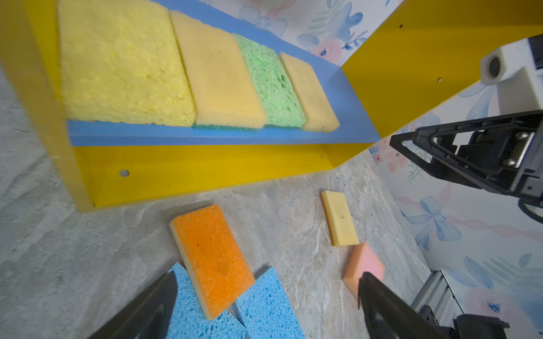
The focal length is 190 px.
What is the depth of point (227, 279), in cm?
23.6
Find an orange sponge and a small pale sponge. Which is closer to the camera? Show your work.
Orange sponge: at (221, 276), depth: about 23.3 cm
Small pale sponge: at (344, 236), depth: about 41.2 cm
Comparison: 23.3 < 41.2
Answer: orange sponge
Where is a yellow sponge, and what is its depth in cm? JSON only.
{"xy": [227, 100], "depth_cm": 17.0}
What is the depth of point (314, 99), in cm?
27.0
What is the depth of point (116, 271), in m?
0.207
